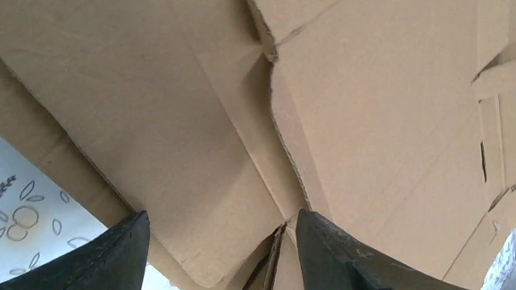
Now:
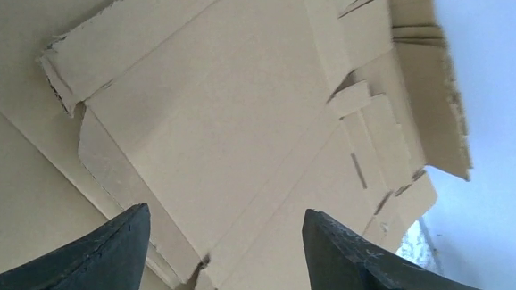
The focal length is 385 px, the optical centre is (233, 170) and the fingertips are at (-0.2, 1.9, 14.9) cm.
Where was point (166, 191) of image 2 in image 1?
[326, 160]
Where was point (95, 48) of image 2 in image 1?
out of view
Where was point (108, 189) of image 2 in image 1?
[289, 150]
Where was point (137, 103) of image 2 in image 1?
[318, 57]
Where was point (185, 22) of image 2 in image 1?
out of view
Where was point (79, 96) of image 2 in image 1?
[273, 40]
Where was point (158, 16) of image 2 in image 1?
out of view
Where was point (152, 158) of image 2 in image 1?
[320, 121]
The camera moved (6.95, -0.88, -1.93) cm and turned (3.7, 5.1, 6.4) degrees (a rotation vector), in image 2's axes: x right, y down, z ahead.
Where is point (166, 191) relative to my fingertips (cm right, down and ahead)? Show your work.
Same point in image 1: (326, 160)
Lens distortion: small
Corrected for the turn = (326, 160) rotated by (-3.7, -5.1, -6.4) degrees = (290, 177)
Parallax in x = 290 - 166 = 124 px
Pixels from centre = 290 - 233 = 57 px
Depth = (focal length * move right - pixels from centre * move ahead) / parallax = (385 * 6.95 - 57 * (-1.93)) / 124 = (2675.75 - (-110.01)) / 124 = 2785.76 / 124 = 22.5 cm
Right of the camera = (x - centre x) * depth / focal length = (166 - 233) * 22.5 / 385 = -3.9 cm
Down from the camera = (y - centre y) * depth / focal length = (191 - 170) * 22.5 / 385 = 1.2 cm
Offset = (right, down, depth) - fingertips = (-3.9, 1.2, 22.5) - (-0.2, 1.9, 14.9) = (-3.7, -0.7, 7.6) cm
Between the fingers? no
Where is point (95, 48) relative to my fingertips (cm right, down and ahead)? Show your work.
Same point in image 1: out of view, so can't triangulate
Estimated depth: about 18.4 cm
Right of the camera = (x - centre x) * depth / focal length = (95 - 233) * 18.4 / 385 = -6.6 cm
Down from the camera = (y - centre y) * depth / focal length = (48 - 170) * 18.4 / 385 = -5.8 cm
Offset = (right, down, depth) - fingertips = (-6.6, -5.8, 18.4) - (-0.2, 1.9, 14.9) = (-6.4, -7.7, 3.5) cm
Between the fingers? no
